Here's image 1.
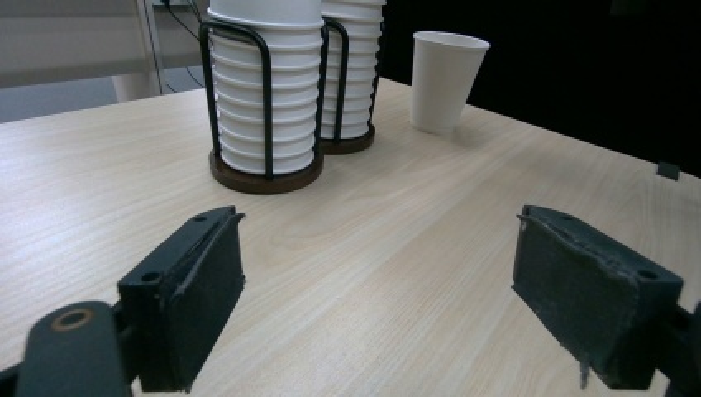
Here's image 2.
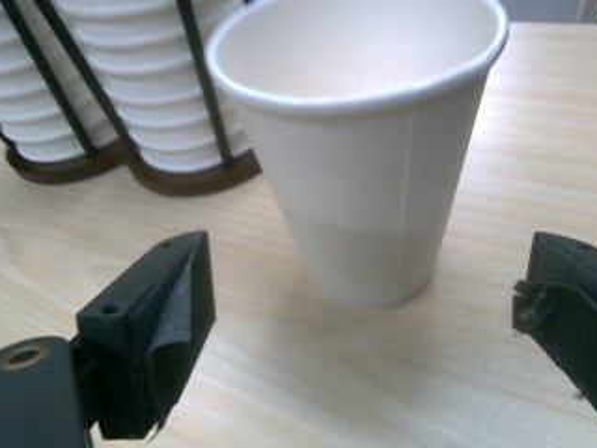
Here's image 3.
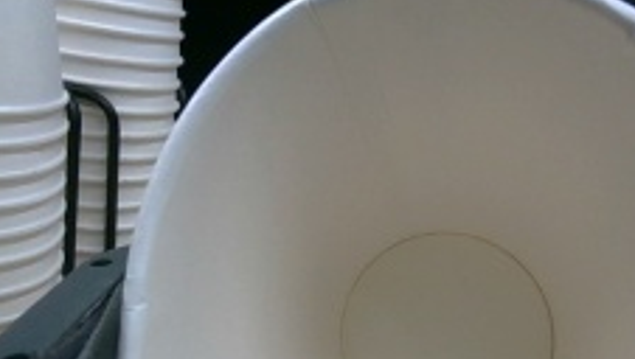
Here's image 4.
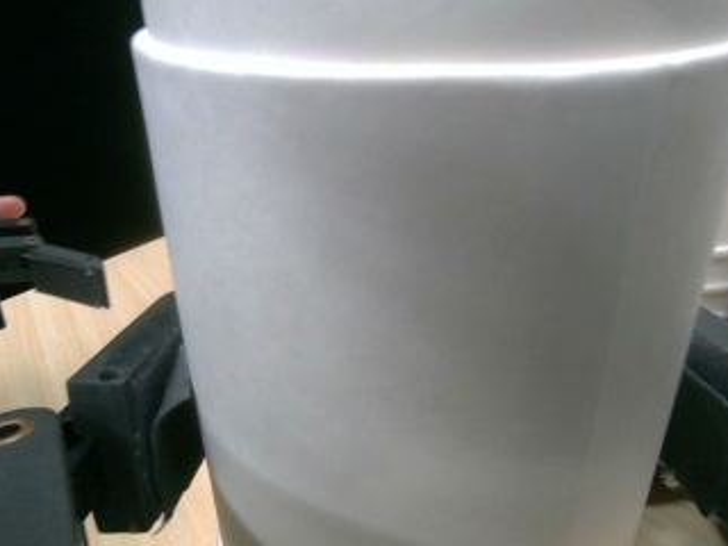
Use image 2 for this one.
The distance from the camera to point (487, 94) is 274mm.
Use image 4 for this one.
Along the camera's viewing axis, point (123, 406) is 64mm out.
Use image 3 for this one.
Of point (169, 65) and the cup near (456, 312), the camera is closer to the cup near (456, 312).
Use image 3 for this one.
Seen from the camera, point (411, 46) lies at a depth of 81mm.
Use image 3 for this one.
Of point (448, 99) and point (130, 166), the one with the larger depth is point (130, 166).
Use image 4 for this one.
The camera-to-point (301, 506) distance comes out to 58mm.
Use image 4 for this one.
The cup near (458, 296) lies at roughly 42mm from the camera.
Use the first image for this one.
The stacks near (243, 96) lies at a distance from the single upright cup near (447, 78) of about 234mm.
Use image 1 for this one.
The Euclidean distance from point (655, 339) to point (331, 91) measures 289mm.
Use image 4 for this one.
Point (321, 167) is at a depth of 39mm.
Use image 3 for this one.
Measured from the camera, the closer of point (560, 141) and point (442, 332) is point (560, 141).
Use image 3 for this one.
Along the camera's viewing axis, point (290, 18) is 76mm out.
